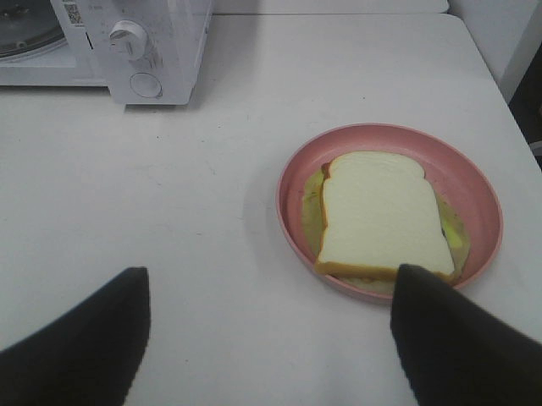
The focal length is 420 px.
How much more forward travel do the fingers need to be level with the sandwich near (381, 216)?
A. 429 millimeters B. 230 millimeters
B. 230 millimeters
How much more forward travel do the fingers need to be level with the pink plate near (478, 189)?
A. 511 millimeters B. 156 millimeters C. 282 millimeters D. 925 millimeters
C. 282 millimeters
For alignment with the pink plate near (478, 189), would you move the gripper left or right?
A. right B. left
A. right
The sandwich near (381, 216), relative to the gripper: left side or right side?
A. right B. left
A. right
